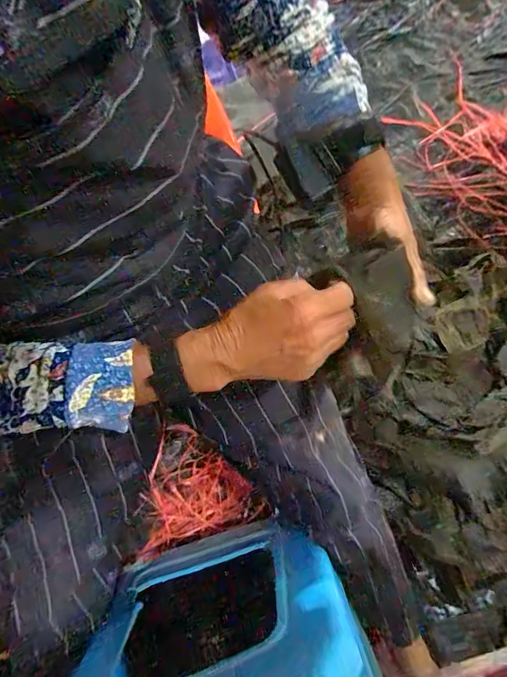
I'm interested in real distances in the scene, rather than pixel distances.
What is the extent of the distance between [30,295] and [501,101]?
1.060m

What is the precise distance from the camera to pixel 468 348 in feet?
2.279

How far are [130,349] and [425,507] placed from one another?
2.019 feet

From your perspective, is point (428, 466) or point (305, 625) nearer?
point (305, 625)

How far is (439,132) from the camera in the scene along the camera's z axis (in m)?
0.875

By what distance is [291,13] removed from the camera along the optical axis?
12.55 inches

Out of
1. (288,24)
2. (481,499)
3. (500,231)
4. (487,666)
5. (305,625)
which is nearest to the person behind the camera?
(487,666)

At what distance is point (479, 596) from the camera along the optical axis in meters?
0.668

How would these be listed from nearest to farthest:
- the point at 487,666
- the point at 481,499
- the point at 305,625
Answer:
the point at 487,666, the point at 305,625, the point at 481,499

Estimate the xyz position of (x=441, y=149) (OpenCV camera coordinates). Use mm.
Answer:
(414, -416, 869)

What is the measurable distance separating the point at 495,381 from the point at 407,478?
22.2cm

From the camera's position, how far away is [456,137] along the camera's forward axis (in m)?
0.864

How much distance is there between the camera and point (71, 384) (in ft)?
0.953

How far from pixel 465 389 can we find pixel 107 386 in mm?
604

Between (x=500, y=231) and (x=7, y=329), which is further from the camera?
(x=500, y=231)

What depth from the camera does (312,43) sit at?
1.097 feet

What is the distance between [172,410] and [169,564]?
25.8 cm

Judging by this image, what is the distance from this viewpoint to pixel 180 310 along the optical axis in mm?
368

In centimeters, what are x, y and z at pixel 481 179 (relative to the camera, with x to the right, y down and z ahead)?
(49.3, -34.4, 85.4)

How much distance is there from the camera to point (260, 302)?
1.032ft

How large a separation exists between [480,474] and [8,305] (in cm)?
69.5

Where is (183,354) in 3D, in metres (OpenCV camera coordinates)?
(-0.054, 0.013, 0.308)

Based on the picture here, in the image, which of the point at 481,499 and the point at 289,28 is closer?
the point at 289,28
